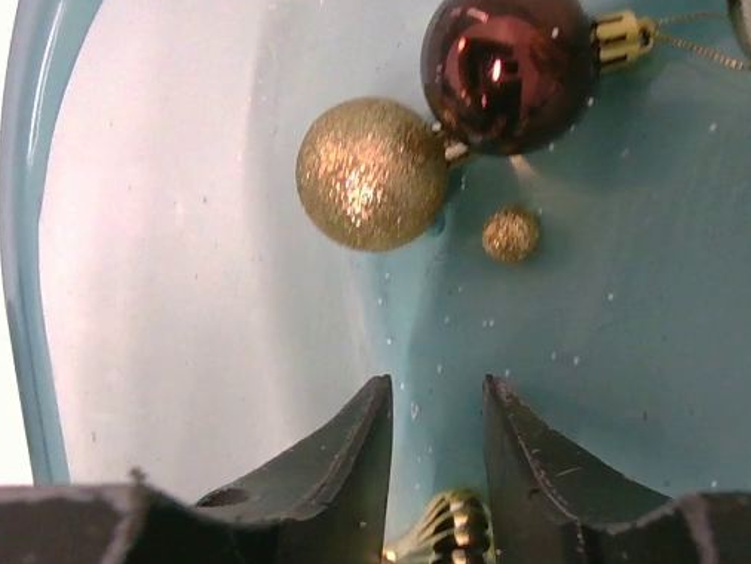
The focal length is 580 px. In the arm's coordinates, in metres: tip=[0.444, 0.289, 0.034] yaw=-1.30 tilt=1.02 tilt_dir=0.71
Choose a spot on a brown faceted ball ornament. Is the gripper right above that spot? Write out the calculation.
Brown faceted ball ornament: at (509, 67)
Spot straight below the gripper: (464, 384)
Error right in the picture: about 0.032 m
Error up in the picture: about 0.068 m
Picture right, in the arm's axes = (cos(yaw), sin(yaw)) = (cos(-1.30), sin(-1.30)) = (0.267, -0.964)
Picture up, in the arm's axes = (-sin(yaw), cos(yaw)) = (0.964, 0.267)
Move = error right * picture right + error up * picture up = 0.032 * (0.267, -0.964) + 0.068 * (0.964, 0.267) = (0.074, -0.013) m
New position = tip + move = (0.444, 0.289) + (0.074, -0.013) = (0.518, 0.276) m
Distance to move = sqrt(0.074^2 + (-0.013)^2) = 0.075 m
Lined up (within 0.02 m)? 0.075 >= 0.02, so no
